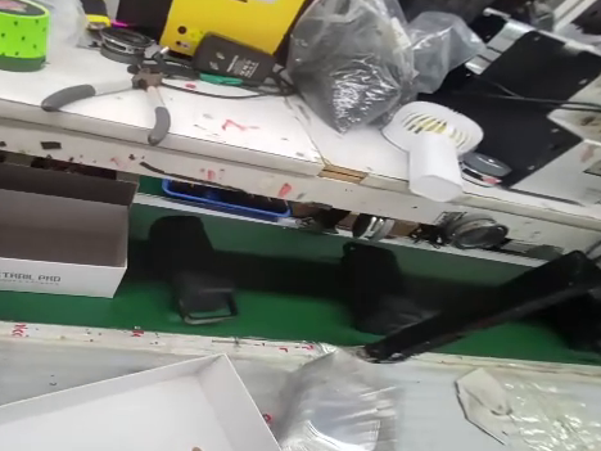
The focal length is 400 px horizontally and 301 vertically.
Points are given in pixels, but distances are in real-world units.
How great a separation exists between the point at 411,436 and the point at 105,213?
709 millimetres

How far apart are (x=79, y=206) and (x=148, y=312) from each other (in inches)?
10.81

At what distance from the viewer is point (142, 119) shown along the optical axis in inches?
11.46

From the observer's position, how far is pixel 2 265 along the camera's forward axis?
0.50 m

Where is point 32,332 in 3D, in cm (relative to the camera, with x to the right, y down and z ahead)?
(-39.3, 21.2, 50.9)

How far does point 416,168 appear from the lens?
1.344 ft

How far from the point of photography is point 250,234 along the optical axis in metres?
0.88

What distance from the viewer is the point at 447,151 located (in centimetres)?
45.2

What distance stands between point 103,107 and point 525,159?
415 mm

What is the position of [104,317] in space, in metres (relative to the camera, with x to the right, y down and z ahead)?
(-0.315, 0.202, 0.595)

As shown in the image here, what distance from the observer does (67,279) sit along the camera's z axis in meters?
0.56

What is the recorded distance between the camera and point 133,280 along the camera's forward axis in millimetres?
680

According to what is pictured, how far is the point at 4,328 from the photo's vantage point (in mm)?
493

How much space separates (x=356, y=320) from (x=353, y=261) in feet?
0.59

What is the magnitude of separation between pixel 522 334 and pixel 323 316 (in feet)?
1.87

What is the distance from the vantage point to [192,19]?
41.8cm

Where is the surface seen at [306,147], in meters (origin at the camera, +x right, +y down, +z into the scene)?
(0.000, -0.091, 0.382)
